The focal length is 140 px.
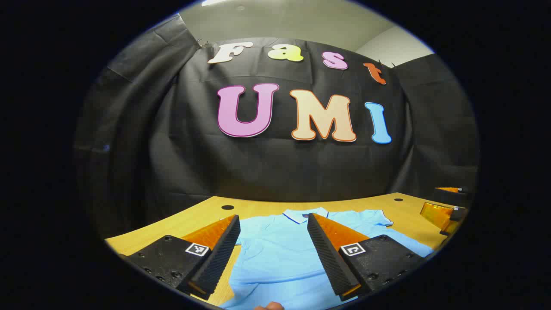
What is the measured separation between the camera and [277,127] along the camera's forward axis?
59.6 centimetres

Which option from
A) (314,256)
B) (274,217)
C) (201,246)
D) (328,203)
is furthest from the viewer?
(328,203)

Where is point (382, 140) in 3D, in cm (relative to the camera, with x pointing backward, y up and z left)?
(-56.0, 10.9, -56.6)

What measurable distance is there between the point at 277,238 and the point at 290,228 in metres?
0.07

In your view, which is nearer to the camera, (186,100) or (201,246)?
(201,246)

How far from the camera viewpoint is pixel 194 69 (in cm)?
59.9

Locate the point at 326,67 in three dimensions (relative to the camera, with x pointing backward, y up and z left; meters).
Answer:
(-0.610, 0.615, -0.304)

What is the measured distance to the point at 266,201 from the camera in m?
0.61

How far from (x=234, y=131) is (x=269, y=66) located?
47.1 cm

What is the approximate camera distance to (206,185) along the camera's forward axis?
1.991 feet

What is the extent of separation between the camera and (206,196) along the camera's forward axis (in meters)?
0.60

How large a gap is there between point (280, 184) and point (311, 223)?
0.48m

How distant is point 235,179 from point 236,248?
40.6cm

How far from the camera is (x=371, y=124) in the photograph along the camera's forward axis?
1.913 ft

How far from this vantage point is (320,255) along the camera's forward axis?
7.9 centimetres

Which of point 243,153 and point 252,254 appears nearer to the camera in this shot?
point 252,254

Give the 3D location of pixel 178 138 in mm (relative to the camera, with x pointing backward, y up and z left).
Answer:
(-587, 115, 503)

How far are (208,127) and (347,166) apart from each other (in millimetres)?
703

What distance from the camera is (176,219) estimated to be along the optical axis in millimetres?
305

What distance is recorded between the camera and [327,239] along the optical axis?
83 mm

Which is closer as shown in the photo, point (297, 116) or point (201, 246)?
point (201, 246)

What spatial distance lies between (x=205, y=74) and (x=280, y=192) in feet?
2.87

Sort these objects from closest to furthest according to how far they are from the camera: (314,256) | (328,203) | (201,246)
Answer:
(201,246), (314,256), (328,203)
